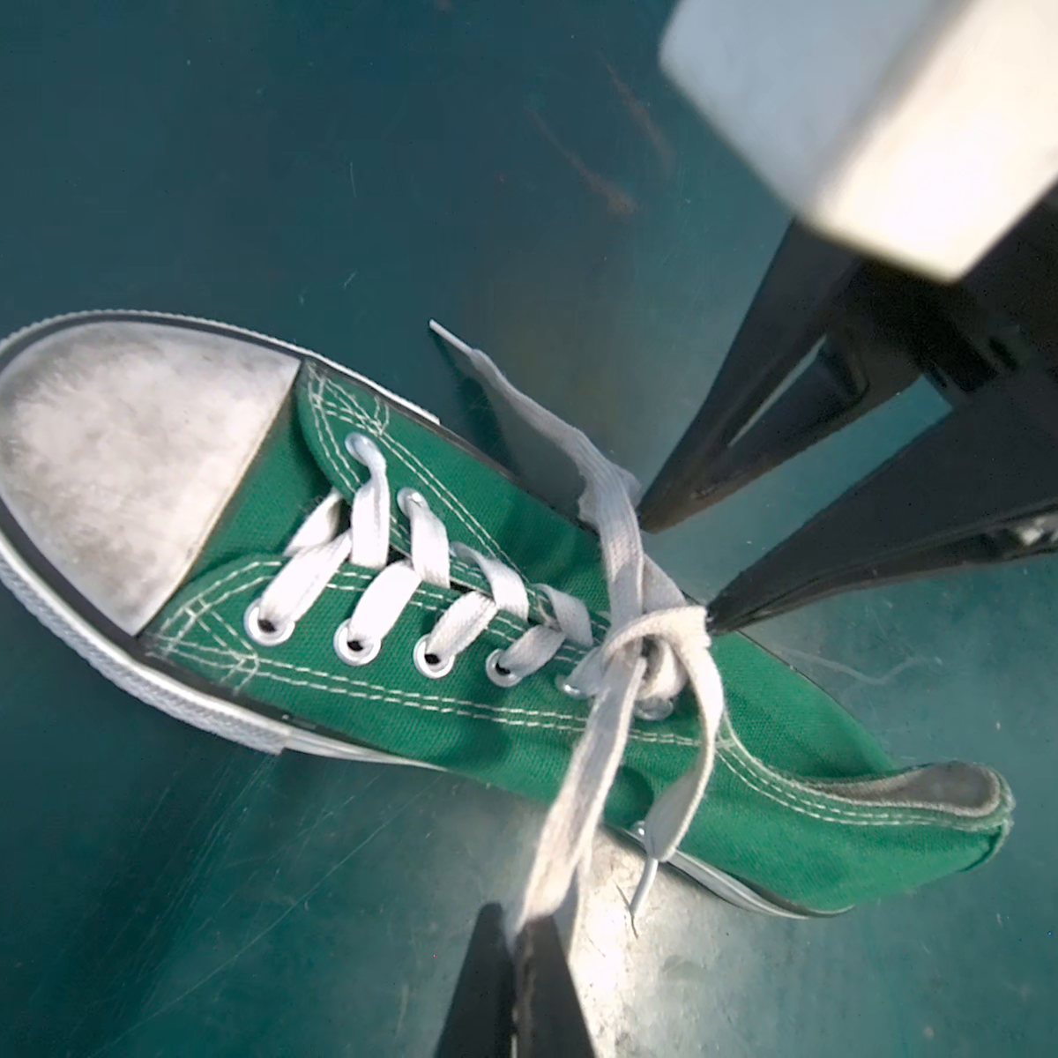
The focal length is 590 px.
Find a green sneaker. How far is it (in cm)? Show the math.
Pixel: (301, 570)
Edges: (0, 344), (924, 882)
Size in pixels = √((924 − 0)² + (882 − 344)²) = 1069 px
True size ≈ 24.2 cm
Depth = focal length × true size / size in pixels = 590 × 24.2 / 1069 = 13.4 cm
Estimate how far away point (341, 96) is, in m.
0.204
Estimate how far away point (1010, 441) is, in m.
0.099
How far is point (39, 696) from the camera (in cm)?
13.9
